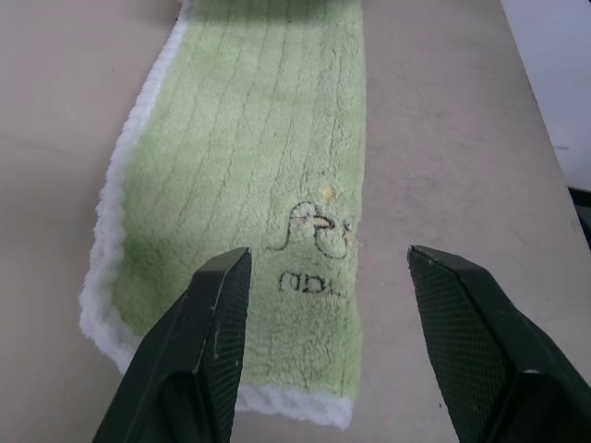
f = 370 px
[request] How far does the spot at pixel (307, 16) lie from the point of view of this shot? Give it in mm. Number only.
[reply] 252
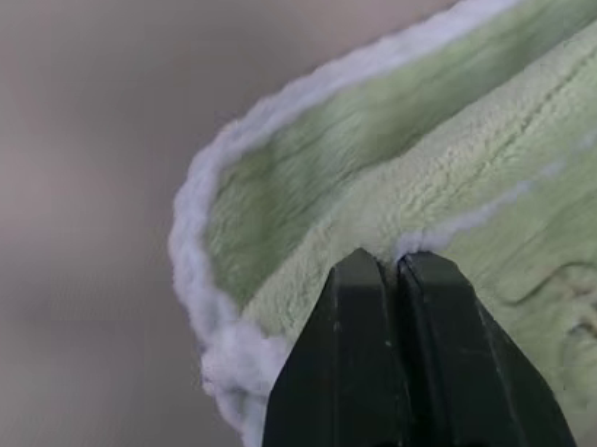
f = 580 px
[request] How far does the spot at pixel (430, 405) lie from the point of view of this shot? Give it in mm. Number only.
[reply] 63
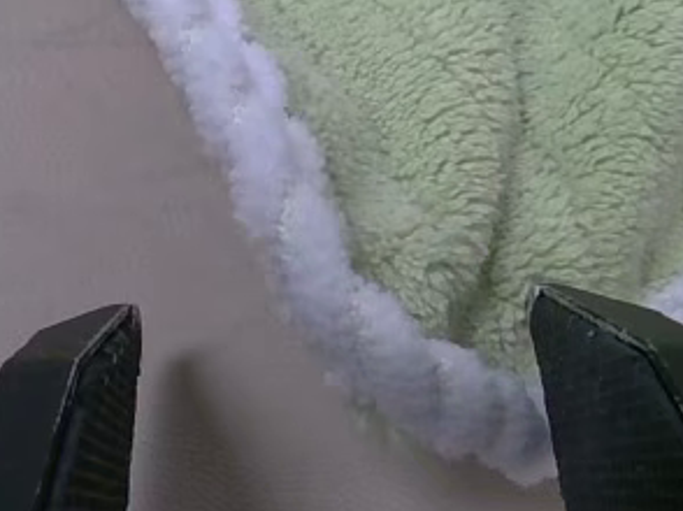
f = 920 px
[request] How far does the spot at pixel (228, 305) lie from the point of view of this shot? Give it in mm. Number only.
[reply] 109
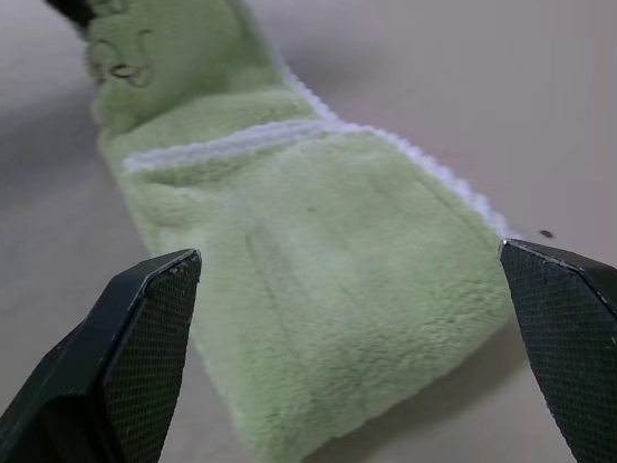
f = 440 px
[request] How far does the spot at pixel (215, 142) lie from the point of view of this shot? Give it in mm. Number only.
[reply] 217
